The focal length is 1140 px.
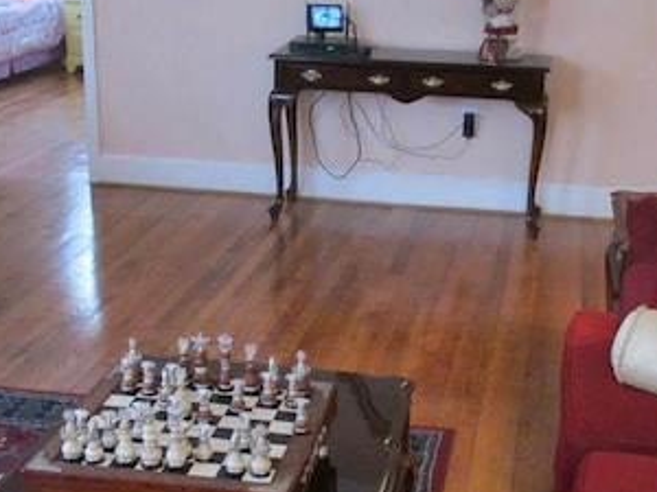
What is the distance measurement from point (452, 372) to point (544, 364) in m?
0.31

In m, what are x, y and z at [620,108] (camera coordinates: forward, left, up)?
(5.12, -1.31, 0.62)

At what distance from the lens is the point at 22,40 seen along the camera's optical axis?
8348 millimetres

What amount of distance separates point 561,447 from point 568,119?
3.12 metres

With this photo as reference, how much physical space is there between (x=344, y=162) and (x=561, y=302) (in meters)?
1.59

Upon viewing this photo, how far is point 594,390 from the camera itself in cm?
236

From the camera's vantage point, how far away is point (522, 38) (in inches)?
201

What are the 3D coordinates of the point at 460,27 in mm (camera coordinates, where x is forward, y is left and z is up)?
(5154, -599, 990)

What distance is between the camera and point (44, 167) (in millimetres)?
6077

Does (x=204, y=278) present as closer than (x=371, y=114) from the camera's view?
Yes

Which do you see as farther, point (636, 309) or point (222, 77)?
point (222, 77)

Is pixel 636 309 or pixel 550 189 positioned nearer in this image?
pixel 636 309

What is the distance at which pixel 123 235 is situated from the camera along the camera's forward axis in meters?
4.98

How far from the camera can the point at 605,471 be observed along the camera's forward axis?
6.83 feet

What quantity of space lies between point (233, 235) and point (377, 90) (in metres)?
0.89

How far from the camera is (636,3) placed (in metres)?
4.96

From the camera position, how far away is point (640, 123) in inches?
202

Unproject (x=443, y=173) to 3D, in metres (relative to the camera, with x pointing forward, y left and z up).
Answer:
(5.40, -0.54, 0.34)

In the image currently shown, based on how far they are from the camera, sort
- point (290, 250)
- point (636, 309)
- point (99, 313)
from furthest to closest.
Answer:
point (290, 250) → point (99, 313) → point (636, 309)

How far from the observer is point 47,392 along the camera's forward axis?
3429 millimetres

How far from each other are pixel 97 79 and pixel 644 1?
103 inches

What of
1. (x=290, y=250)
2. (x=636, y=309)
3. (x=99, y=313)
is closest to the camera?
(x=636, y=309)

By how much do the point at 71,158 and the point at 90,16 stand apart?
39.9 inches
